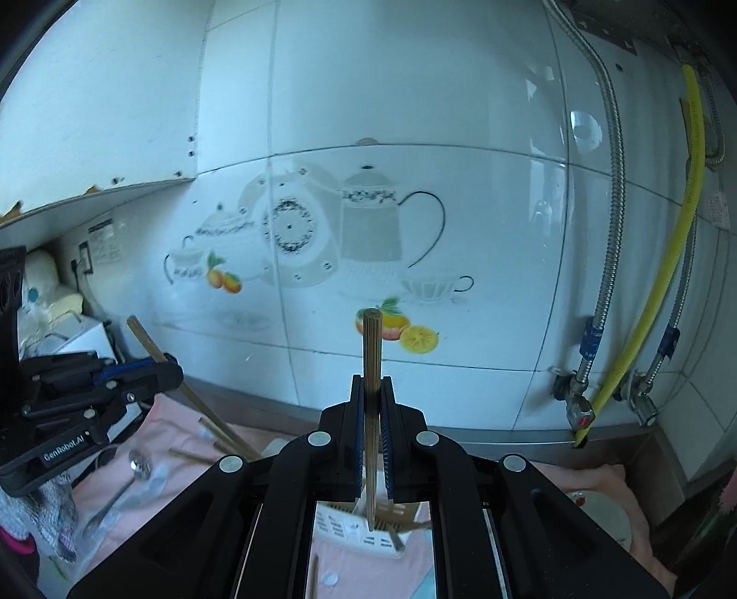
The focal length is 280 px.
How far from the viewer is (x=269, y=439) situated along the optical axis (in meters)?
0.419

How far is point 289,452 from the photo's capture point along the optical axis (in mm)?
71

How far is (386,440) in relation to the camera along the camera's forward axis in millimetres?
83

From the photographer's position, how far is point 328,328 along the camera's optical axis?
35.3 centimetres

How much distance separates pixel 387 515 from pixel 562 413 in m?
0.285

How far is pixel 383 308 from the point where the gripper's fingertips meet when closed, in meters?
0.202

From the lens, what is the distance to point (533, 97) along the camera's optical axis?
0.189 m

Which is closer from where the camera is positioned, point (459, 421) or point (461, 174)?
point (461, 174)

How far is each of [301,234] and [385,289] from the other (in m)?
0.115

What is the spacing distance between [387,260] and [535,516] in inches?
10.93

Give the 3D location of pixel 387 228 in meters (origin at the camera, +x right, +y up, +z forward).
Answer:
(0.020, 0.088, 0.287)

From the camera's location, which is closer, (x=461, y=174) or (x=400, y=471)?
(x=400, y=471)

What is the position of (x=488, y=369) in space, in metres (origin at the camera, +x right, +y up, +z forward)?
(0.150, -0.070, 0.327)

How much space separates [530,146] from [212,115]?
0.385 meters

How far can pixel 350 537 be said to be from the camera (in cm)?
27.2

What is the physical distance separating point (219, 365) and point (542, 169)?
0.542 m

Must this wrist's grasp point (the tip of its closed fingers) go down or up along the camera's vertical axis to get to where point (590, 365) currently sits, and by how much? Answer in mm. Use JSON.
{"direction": "down", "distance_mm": 24}

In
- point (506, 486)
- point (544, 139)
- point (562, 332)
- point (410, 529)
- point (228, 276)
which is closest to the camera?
point (506, 486)

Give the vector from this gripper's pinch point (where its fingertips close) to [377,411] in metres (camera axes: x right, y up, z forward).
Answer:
(0.003, -0.005, -0.015)

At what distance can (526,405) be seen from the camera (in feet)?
1.099

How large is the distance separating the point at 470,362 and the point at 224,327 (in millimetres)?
357

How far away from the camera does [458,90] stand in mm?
208

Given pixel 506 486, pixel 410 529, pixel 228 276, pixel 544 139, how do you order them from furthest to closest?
pixel 228 276
pixel 410 529
pixel 544 139
pixel 506 486

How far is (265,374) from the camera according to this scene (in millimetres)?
418

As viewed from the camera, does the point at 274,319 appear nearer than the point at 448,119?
No

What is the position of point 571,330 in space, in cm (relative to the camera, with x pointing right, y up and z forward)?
(24.7, -2.1, 27.9)

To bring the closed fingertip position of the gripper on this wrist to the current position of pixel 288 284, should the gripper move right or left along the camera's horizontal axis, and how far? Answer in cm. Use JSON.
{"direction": "left", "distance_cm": 9.9}
